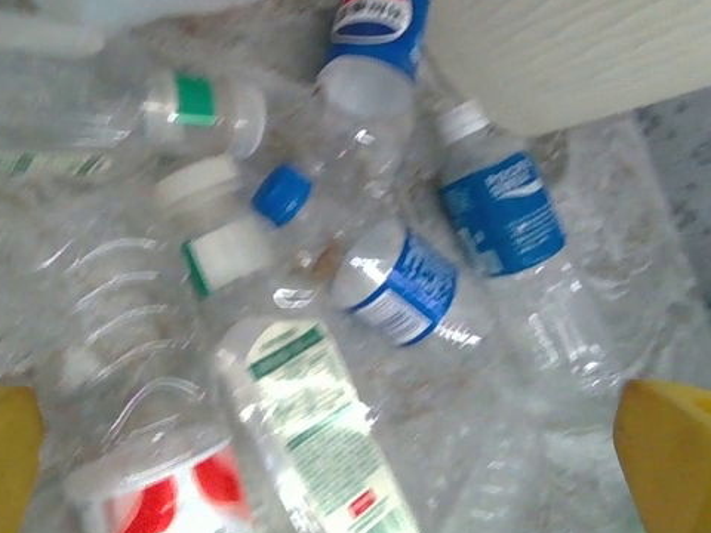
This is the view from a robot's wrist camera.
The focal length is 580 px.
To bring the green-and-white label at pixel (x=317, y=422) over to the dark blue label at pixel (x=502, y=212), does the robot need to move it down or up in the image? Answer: up
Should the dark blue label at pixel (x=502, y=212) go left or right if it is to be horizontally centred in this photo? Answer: left
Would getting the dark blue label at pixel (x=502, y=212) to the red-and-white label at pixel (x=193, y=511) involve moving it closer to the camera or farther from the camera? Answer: closer
